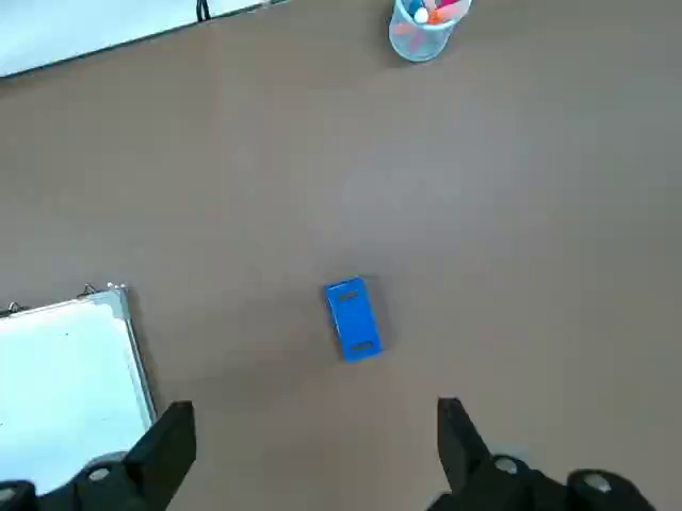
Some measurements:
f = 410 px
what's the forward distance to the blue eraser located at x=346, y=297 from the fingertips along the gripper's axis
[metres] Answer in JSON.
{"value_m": 0.396}
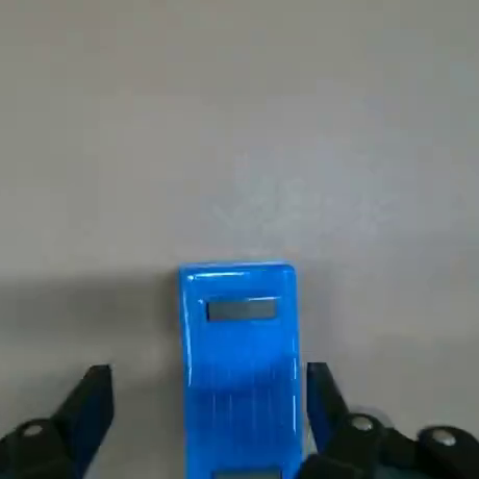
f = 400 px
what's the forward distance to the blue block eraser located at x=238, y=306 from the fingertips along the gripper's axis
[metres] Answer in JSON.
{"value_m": 0.019}
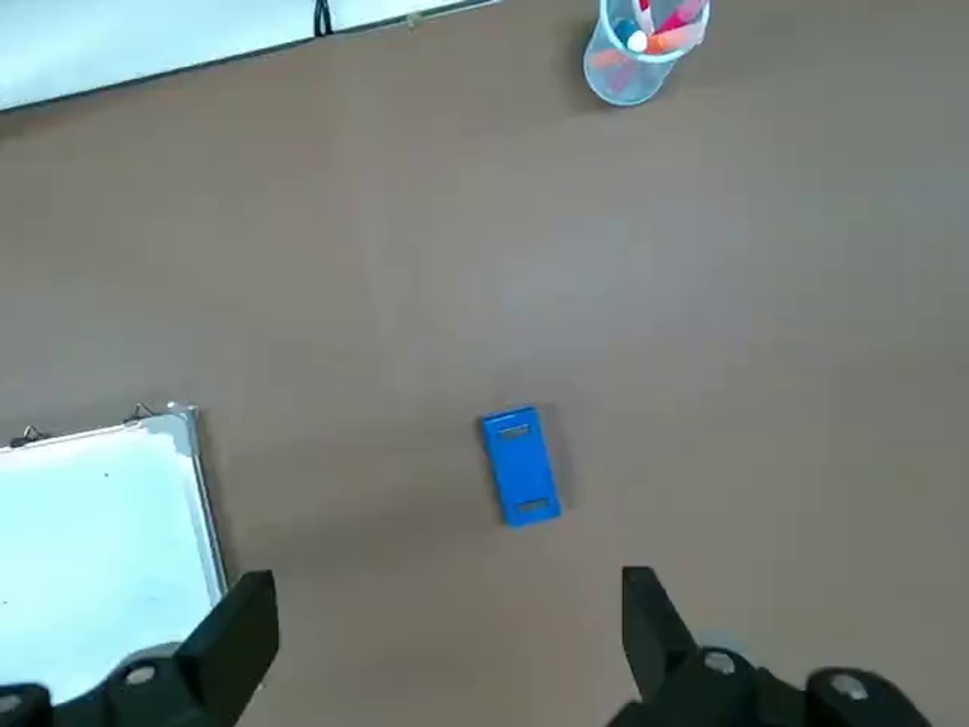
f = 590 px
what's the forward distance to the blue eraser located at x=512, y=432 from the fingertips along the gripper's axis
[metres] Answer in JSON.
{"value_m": 0.394}
